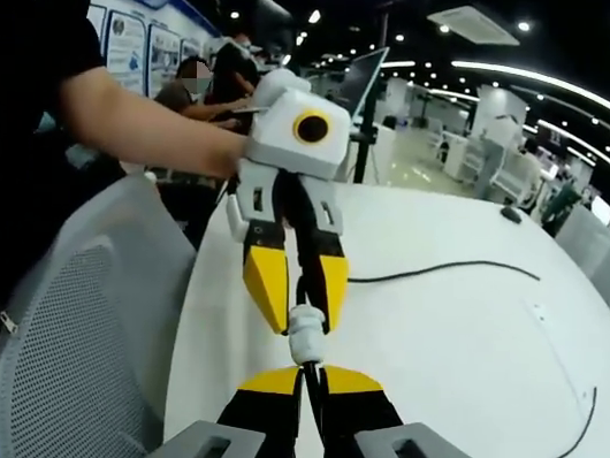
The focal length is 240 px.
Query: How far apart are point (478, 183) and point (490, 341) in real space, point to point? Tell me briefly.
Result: roughly 132.9 inches
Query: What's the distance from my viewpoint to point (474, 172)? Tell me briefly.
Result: 117.8 inches from the camera.
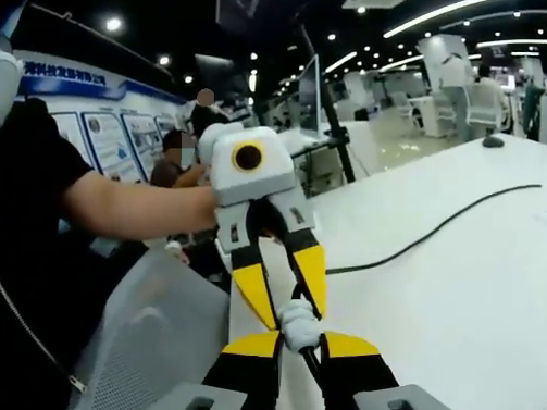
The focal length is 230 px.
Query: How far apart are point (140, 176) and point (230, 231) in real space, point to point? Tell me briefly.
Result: roughly 101.2 inches
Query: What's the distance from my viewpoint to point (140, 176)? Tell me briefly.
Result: 89.6 inches from the camera.
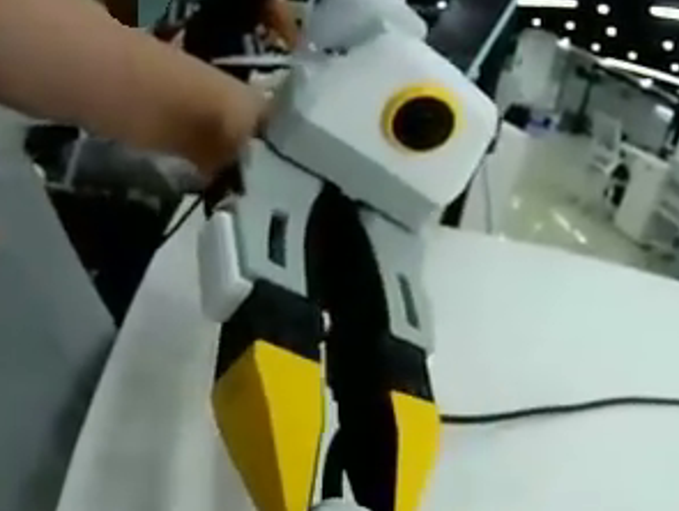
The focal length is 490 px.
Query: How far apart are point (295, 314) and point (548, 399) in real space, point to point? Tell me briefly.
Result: roughly 12.3 inches
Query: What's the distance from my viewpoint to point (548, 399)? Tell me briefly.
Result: 14.4 inches from the camera.
